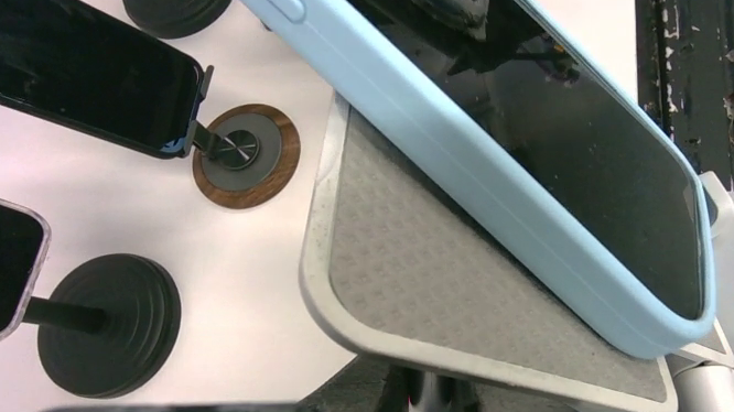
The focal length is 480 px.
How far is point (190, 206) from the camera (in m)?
0.391
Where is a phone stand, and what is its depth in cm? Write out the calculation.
Location: (106, 317)
Edge pixels: (41, 360), (176, 293)
Size in pixels = sqrt((176 - 41)^2 + (360 - 293)^2) = 151 px
True size ≈ 11.2 cm
Distance from the camera = focal length * true size / size in pixels = 480 * 11.2 / 151 = 35.6 cm
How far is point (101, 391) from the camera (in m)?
0.346
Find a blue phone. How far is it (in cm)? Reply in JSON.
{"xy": [468, 79], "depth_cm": 8.7}
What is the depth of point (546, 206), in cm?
8.4
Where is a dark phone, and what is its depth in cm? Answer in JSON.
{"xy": [537, 97], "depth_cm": 9.8}
